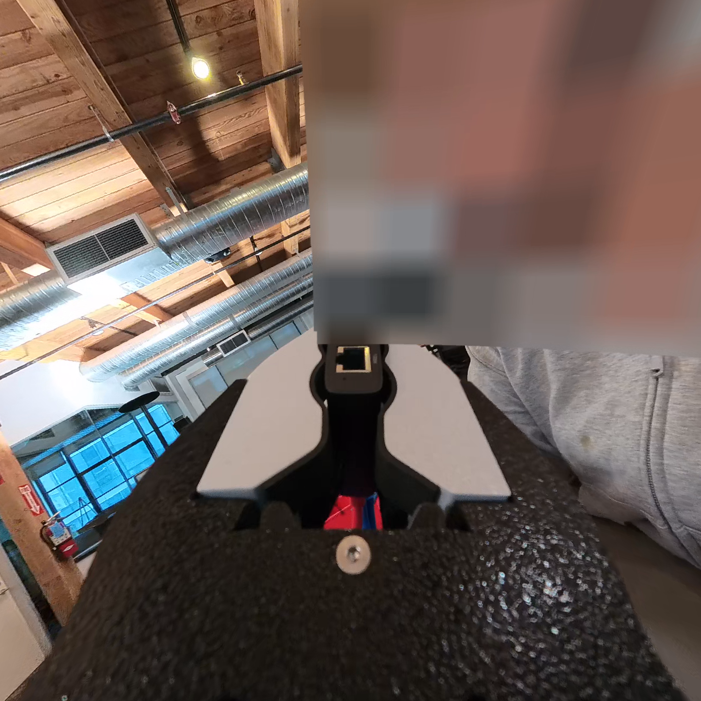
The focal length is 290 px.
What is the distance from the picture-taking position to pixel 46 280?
7.341 ft

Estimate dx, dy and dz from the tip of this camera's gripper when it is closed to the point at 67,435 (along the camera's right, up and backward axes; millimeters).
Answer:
(-4585, -1380, -4625)

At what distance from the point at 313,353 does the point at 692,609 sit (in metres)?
0.352

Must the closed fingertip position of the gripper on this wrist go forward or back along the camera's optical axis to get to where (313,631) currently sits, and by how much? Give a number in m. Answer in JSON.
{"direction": "back", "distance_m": 0.102}

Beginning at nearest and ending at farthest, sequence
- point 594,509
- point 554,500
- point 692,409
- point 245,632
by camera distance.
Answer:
point 245,632 < point 554,500 < point 692,409 < point 594,509

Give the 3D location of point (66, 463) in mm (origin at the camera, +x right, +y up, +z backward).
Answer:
(-4756, -1899, -4927)

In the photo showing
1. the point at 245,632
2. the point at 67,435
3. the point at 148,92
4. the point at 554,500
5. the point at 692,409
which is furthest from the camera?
the point at 67,435

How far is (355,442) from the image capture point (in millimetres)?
98

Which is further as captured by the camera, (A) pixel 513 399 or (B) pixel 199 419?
(A) pixel 513 399

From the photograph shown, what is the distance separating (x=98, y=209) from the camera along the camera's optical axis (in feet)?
8.859

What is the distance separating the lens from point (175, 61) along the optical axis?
205.8cm

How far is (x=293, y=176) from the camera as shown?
2.727 m

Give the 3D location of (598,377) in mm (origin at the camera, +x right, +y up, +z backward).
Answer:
(221, -24, -262)

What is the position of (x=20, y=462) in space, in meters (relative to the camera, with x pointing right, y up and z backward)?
(-5.127, -1.737, -4.566)

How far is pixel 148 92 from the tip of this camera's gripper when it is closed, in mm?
3072

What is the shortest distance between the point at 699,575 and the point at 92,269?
3.045 m

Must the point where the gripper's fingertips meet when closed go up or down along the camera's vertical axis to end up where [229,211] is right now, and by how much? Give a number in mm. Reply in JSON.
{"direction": "up", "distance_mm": 1211}

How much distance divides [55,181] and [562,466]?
11.635 ft

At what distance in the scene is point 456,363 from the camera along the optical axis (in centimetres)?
298.4

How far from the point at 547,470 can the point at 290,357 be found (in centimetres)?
8.0

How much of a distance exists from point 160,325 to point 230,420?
5.477 meters

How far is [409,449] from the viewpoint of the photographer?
0.072m

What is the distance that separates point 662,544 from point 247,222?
3057 millimetres

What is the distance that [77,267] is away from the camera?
2.178 metres

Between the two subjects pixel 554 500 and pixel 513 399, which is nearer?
pixel 554 500

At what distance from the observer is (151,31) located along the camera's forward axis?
1.852 metres

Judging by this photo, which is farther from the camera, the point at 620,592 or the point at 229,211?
the point at 229,211
